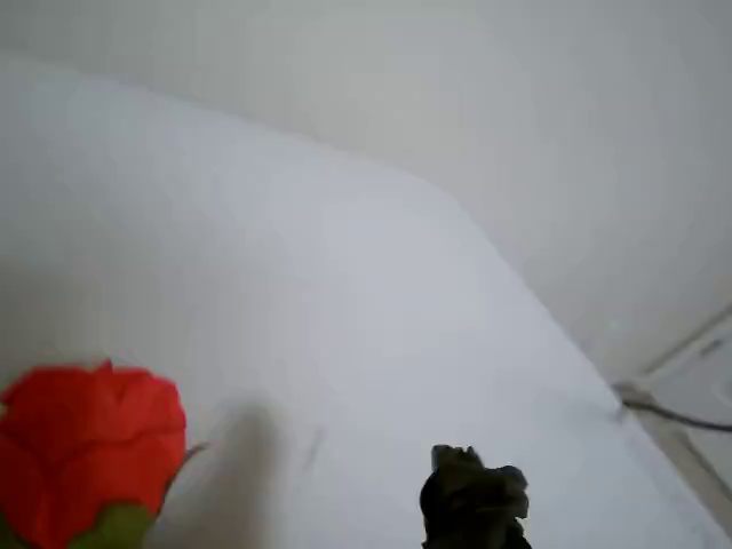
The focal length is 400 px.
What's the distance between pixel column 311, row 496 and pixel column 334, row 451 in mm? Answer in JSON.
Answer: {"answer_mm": 23}
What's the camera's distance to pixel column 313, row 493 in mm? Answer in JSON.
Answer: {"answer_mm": 150}
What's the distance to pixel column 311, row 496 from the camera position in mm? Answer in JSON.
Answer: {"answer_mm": 149}
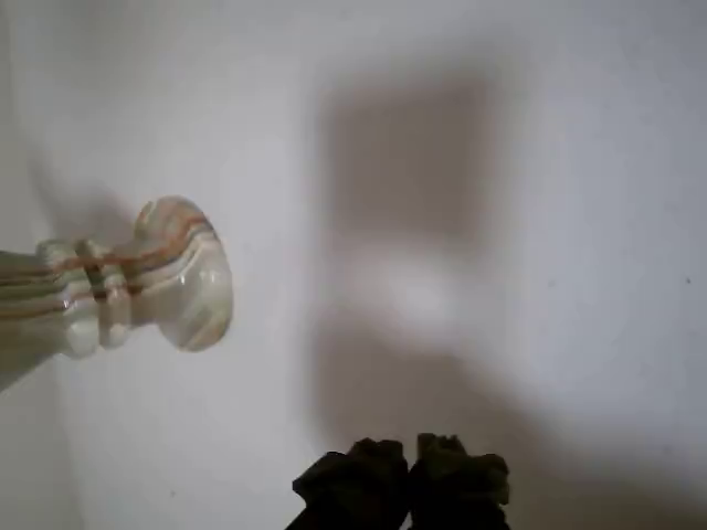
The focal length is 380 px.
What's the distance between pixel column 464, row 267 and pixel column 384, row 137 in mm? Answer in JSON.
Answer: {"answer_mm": 40}
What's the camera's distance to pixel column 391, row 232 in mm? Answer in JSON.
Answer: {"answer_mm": 108}
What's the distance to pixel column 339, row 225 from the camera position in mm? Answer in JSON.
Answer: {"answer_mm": 116}
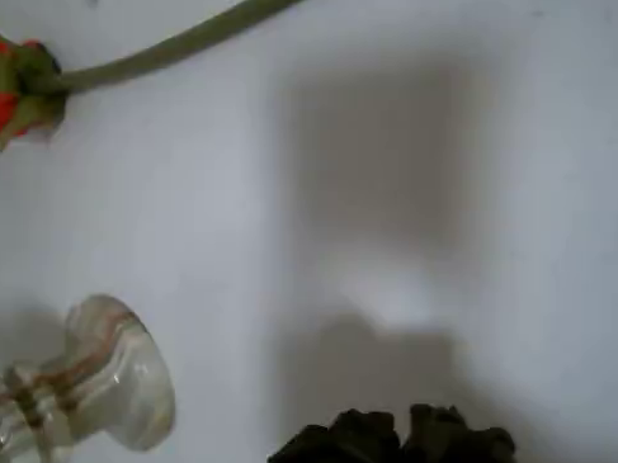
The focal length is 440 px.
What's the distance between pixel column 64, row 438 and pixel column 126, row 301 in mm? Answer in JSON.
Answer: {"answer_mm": 49}
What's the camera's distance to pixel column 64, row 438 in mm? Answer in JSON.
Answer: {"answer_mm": 140}
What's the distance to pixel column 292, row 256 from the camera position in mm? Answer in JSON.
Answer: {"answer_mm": 129}
